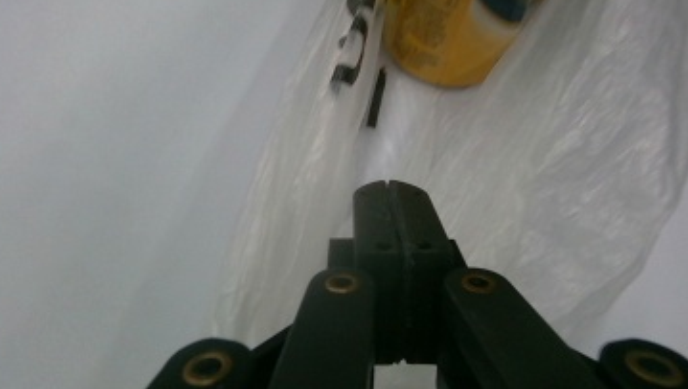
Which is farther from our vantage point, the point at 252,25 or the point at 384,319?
the point at 252,25

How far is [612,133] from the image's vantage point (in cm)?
18.3

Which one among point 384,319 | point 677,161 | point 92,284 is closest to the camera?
point 384,319

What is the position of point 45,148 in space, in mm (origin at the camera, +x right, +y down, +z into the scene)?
(-126, -19, 174)

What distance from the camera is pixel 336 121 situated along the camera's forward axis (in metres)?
0.17

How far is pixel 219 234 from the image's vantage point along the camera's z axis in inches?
6.47

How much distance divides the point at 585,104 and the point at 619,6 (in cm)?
6.2

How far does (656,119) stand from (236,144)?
0.19 meters

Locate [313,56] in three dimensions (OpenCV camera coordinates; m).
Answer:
(-0.014, -0.065, 0.196)

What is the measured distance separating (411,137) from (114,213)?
0.412ft

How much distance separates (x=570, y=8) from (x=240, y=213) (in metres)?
0.19

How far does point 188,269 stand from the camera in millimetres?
159

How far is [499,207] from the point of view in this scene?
0.17m

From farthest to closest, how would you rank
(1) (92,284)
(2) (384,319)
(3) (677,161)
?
(3) (677,161)
(1) (92,284)
(2) (384,319)

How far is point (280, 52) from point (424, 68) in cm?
6.9

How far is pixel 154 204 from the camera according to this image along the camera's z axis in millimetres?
168

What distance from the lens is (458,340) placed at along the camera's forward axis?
0.07 meters

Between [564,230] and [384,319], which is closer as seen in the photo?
[384,319]

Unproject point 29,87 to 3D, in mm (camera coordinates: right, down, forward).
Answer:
(-140, -48, 185)

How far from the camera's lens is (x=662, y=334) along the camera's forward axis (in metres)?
0.16

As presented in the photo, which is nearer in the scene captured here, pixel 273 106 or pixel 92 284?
pixel 92 284

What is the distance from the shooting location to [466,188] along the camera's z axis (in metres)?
0.17
